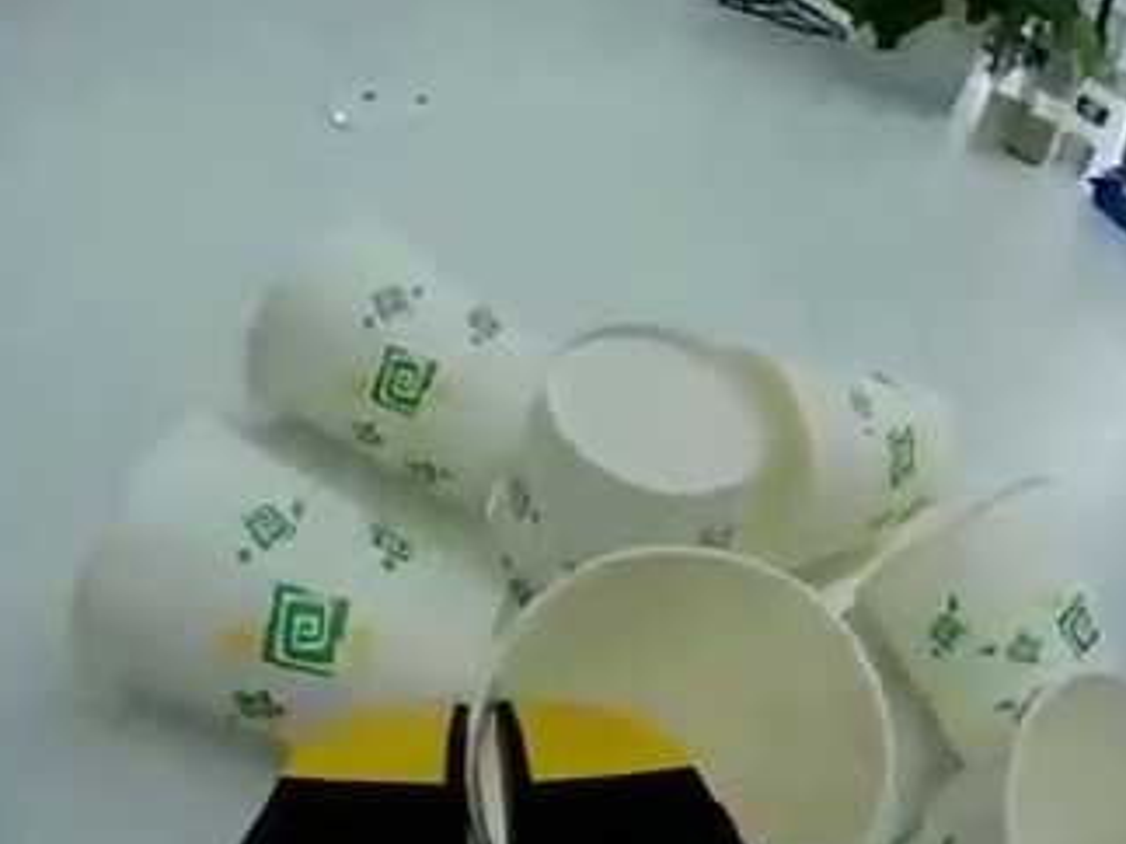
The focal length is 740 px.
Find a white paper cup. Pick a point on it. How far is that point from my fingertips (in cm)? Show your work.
Where the fingertips would meet: pixel (465, 641), depth ≈ 12.4 cm
White paper cup: pixel (381, 353), depth ≈ 20.3 cm
Forward = object depth - fingertip depth = 20.3 - 12.4 = 7.9 cm
Right of the fingertips ≈ -2.5 cm
Down from the fingertips ≈ -5.1 cm
Straight-line distance = sqrt(forward^2 + right^2 + down^2) = sqrt(7.9^2 + (-2.5)^2 + (-5.1)^2) = 9.7 cm
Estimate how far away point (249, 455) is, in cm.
16.4
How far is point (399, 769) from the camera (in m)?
0.085
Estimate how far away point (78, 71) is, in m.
0.486
